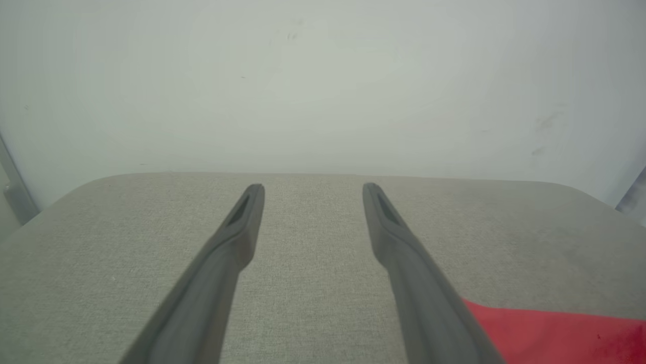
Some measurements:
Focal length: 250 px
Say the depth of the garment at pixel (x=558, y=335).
0.250 metres

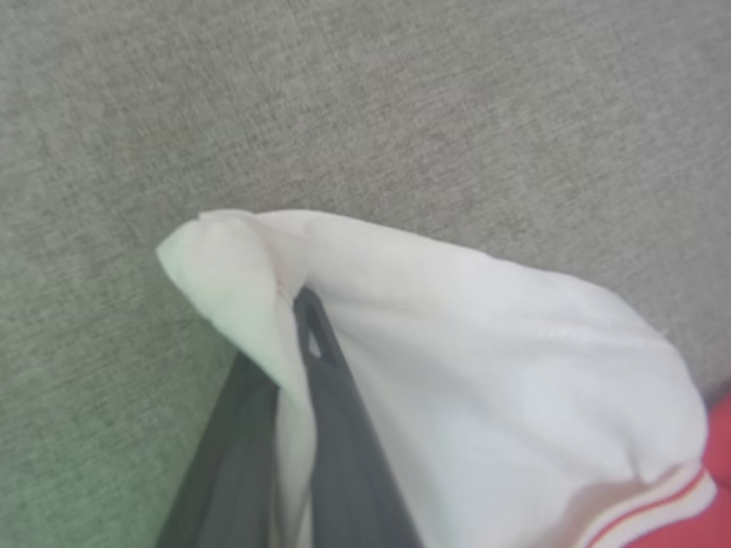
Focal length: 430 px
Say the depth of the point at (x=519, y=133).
0.103 metres

